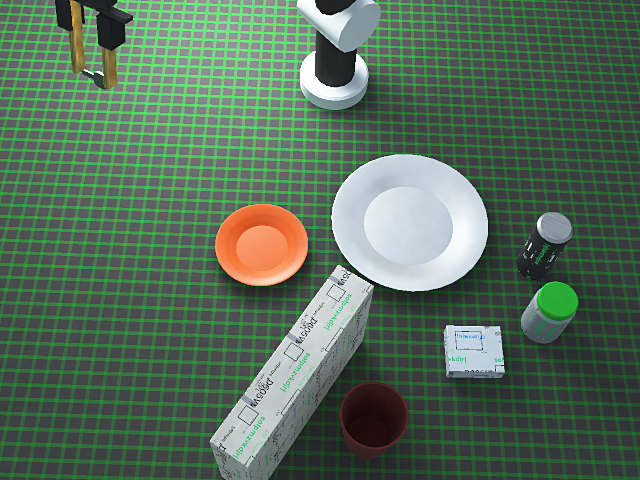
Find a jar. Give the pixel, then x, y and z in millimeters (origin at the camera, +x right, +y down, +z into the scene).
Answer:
(549, 312), at (327, 103, 1174)

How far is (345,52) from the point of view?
136.0 cm

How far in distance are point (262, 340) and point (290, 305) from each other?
0.072m

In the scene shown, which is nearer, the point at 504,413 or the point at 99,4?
the point at 99,4

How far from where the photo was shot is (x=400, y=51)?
1.524m

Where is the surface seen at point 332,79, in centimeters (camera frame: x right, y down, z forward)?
(2.2, -27.6, 141.8)

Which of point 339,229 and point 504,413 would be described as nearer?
point 504,413

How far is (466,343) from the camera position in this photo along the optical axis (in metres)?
1.228

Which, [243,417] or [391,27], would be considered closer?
[243,417]

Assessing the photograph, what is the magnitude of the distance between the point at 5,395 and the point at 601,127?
1.077 metres

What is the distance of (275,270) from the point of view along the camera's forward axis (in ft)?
4.258

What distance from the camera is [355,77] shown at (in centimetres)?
144.8

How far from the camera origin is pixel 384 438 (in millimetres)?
1181

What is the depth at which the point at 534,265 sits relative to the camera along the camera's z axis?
1.267 metres

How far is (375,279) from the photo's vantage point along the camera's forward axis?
50.42 inches

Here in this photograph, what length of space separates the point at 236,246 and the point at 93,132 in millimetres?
338

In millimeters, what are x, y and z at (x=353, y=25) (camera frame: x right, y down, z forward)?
(52, -334, 1282)

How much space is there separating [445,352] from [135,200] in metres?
0.559

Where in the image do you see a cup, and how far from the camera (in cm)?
(373, 419), 119.4 cm
